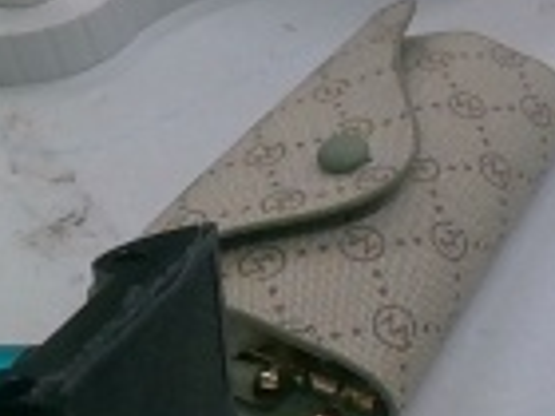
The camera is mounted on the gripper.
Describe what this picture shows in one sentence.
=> A beige patterned pouch with a greenish snap button and gold-coloured metal hardware inside lies on a white surface, with a dark gripper finger at the lower left.
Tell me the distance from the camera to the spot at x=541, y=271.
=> 186 millimeters
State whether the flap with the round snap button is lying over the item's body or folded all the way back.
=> The flap is lying over the item's body.
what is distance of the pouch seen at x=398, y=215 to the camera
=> 168 millimeters
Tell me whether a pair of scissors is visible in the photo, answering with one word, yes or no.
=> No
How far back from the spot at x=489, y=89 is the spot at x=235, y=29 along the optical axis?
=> 77 millimeters
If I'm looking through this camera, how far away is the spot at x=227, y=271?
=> 162 millimeters
